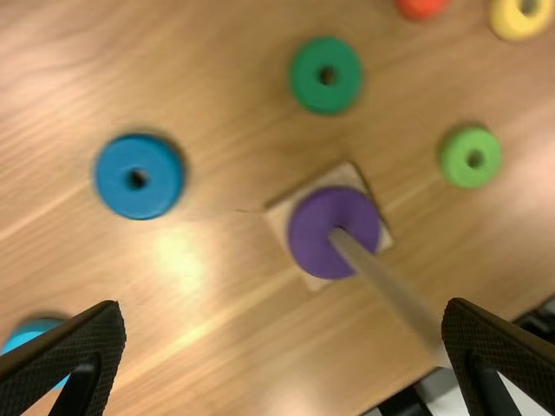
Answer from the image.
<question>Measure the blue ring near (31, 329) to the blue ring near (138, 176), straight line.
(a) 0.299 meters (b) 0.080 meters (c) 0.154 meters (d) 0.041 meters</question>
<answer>c</answer>
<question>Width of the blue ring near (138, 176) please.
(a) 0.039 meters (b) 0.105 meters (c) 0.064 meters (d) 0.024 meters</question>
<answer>c</answer>
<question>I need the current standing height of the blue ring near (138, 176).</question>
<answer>0.019 meters</answer>
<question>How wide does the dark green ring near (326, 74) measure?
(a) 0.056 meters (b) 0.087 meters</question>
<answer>a</answer>
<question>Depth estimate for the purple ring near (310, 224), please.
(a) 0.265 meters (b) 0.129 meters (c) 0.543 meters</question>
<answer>a</answer>
